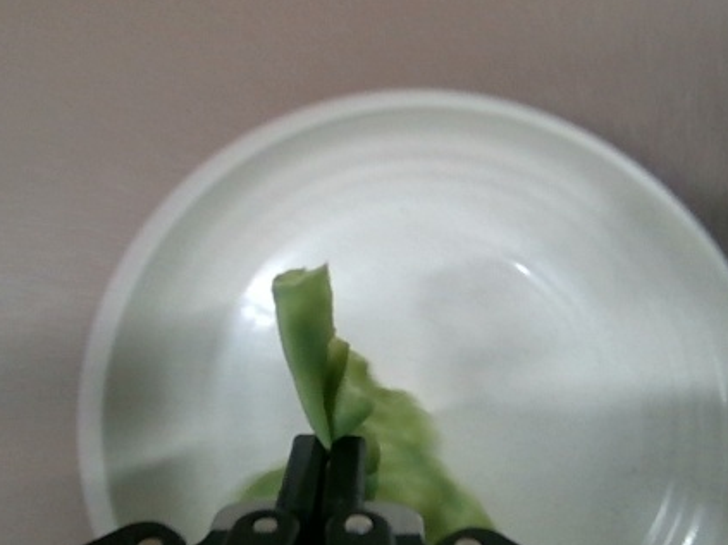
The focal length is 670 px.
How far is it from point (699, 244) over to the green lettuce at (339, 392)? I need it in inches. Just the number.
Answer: 4.4
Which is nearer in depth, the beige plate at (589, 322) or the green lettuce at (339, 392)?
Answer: green lettuce
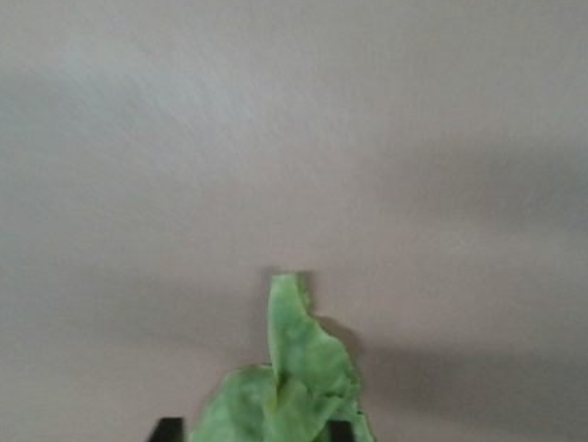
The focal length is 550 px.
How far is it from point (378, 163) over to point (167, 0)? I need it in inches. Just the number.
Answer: 4.5
